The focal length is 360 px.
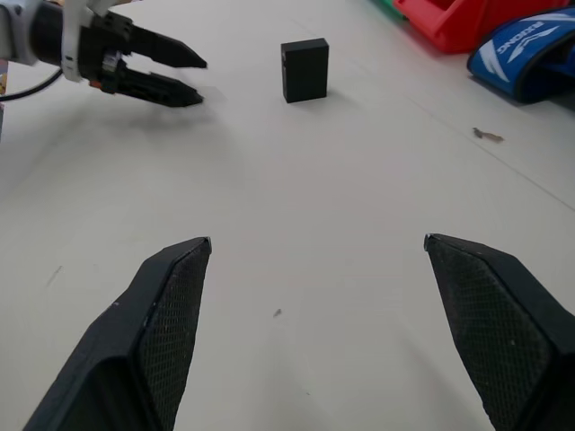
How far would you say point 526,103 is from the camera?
0.346 m

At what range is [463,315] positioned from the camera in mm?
82

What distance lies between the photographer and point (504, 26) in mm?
368

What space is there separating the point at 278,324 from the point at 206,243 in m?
0.118

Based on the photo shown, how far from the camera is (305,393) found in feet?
0.571

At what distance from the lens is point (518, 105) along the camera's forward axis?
13.74 inches

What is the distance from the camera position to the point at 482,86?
37.4cm

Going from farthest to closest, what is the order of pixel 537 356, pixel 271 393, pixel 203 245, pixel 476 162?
pixel 476 162, pixel 271 393, pixel 203 245, pixel 537 356

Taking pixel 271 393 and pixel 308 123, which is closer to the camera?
pixel 271 393

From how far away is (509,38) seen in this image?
347 mm

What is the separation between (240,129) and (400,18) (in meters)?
0.325

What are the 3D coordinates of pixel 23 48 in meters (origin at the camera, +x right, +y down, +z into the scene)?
(-0.218, -0.140, 0.300)

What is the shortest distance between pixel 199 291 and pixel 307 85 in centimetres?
31.1

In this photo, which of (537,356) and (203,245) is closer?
(537,356)

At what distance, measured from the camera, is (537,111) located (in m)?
0.339

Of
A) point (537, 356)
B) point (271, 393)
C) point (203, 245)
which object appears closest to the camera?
point (537, 356)

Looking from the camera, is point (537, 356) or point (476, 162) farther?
point (476, 162)

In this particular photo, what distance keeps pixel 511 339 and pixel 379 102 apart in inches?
13.13

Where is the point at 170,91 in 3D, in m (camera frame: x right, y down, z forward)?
(-0.109, -0.121, 0.349)

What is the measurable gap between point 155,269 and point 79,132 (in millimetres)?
344

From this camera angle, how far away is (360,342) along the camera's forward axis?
187mm

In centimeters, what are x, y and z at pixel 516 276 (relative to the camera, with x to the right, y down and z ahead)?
(4.7, 1.2, 7.0)

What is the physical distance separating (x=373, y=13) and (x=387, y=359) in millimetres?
504
